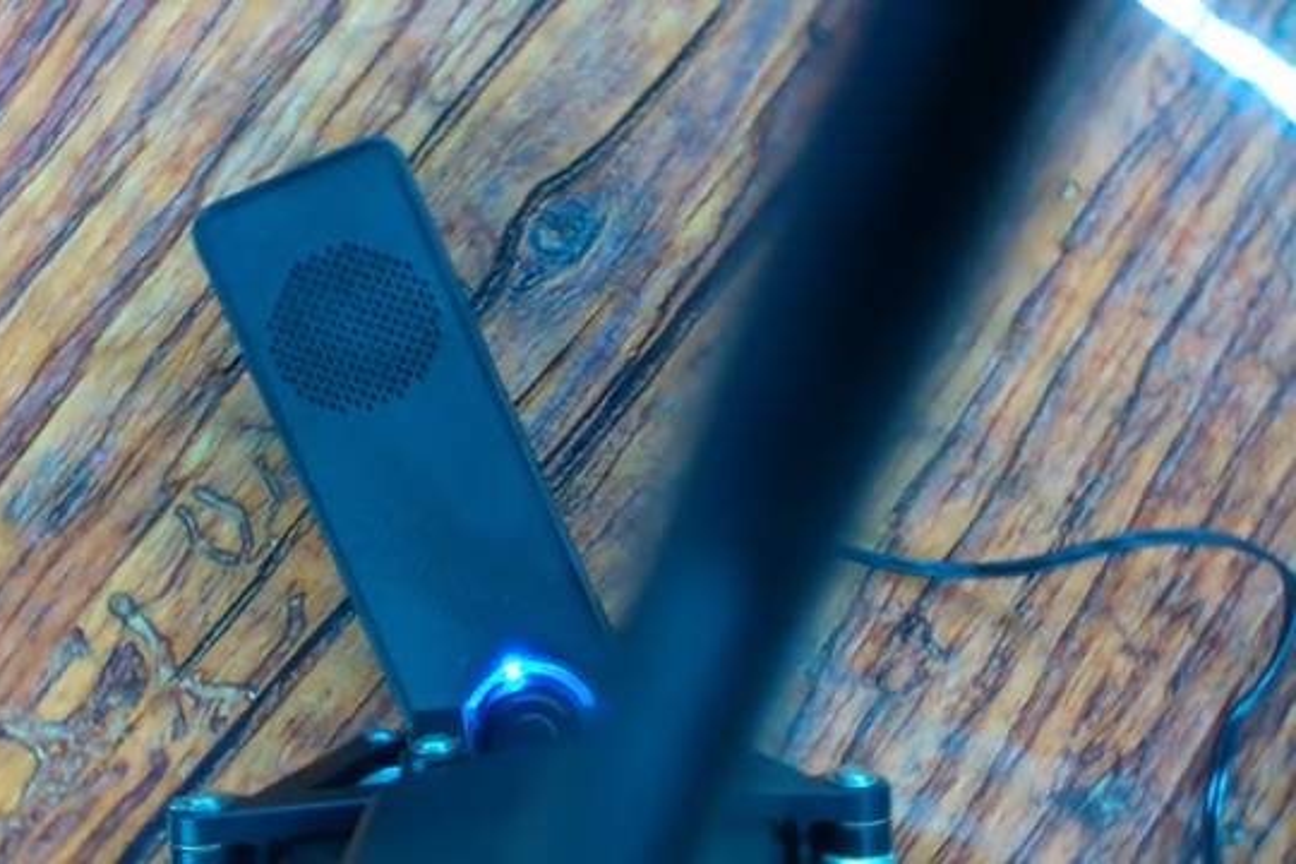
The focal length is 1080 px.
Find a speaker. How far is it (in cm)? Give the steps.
Location: (322, 253)
Opposite edges: (288, 175), (501, 666)
Size in the image = √((501 − 288)² + (666 − 175)²) = 535 px
Physical size ≈ 13.8 cm
Depth = focal length × physical size ÷ size in the image = 1080 × 13.8 ÷ 535 = 27.9 cm
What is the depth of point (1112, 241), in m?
0.349
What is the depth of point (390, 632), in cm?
28.3
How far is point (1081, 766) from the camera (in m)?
0.348
